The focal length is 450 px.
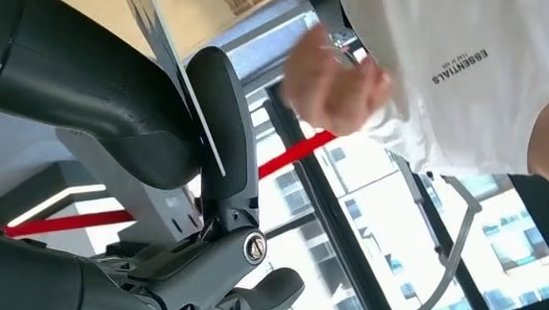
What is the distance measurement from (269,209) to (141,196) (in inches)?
96.09

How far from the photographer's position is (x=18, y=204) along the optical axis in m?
2.937

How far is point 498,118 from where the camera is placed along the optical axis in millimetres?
734

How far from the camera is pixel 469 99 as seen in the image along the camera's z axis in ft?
2.435

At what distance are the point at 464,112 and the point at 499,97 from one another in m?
0.051

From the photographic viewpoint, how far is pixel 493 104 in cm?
73.1

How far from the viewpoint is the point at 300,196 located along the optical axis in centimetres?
356.0

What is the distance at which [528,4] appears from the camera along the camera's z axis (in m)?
0.684

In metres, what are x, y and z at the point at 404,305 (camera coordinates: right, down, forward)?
(0.904, 1.065, 3.257)

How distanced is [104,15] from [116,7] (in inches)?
0.59

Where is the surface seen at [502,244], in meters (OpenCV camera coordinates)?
(1.530, 0.613, 3.209)

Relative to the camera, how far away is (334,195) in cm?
344.6

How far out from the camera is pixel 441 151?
2.568 ft

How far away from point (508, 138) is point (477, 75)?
10.8 centimetres

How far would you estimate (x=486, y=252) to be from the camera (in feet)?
10.590

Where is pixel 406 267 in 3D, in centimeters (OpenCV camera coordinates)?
(92.7, 80.8, 330.5)
